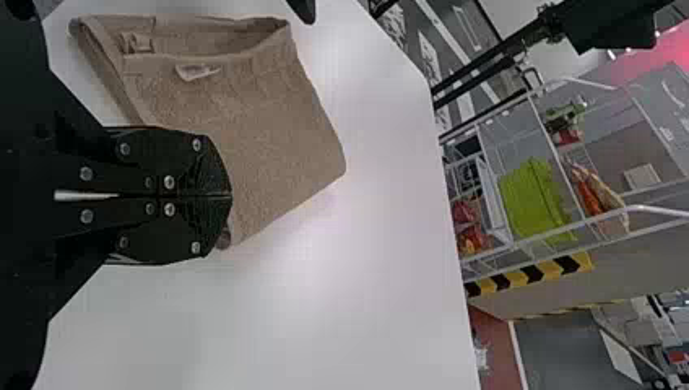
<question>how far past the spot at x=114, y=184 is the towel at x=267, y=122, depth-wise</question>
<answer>0.21 m.</answer>
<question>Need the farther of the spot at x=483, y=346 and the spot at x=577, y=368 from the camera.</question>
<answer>The spot at x=577, y=368.</answer>
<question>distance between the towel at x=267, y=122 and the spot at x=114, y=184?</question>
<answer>0.22 m.</answer>
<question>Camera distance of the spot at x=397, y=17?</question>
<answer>3.97 m.</answer>
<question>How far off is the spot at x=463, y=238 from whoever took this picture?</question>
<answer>1.67 m.</answer>
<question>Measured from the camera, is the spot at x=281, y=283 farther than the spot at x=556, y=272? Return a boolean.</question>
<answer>False</answer>
